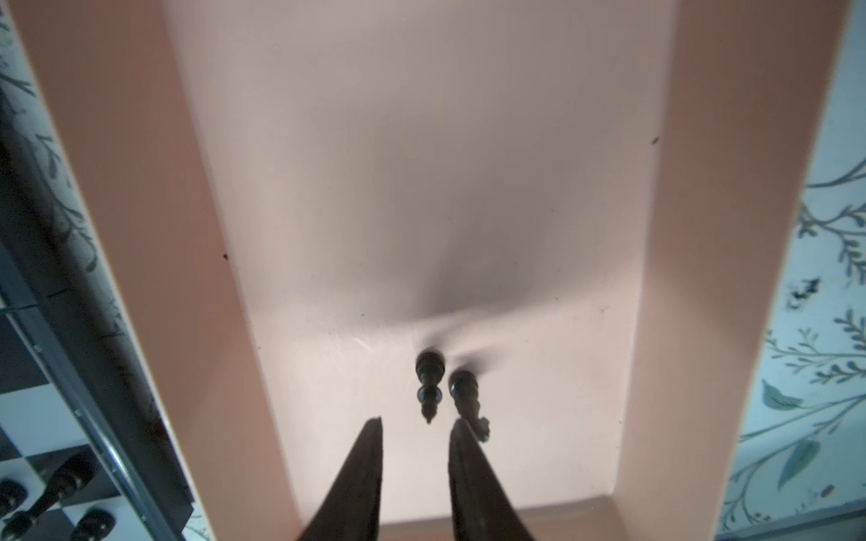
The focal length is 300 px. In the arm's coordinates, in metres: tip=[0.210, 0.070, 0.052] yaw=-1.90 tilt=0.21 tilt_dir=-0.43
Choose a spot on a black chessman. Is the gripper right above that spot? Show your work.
Black chessman: pixel (76, 472)
Going straight down, the gripper lands at: (412, 369)
Offset right in the image ~ -0.132 m
Offset up in the image ~ -0.034 m
Image right, in the arm's axes = (cos(yaw), sin(yaw)) = (cos(-1.90), sin(-1.90)) = (-0.323, -0.946)
Image up, in the arm's axes = (-sin(yaw), cos(yaw)) = (0.946, -0.323)
Move = offset right * image right + offset up * image up = -0.132 * (-0.323, -0.946) + (-0.034) * (0.946, -0.323) = (0.010, 0.136) m
Target = tip + move = (0.210, 0.070) + (0.010, 0.136) = (0.220, 0.206) m
Distance to move = sqrt(0.010**2 + 0.136**2) = 0.136 m
Lined up (within 0.02 m)? 0.136 >= 0.02, so no
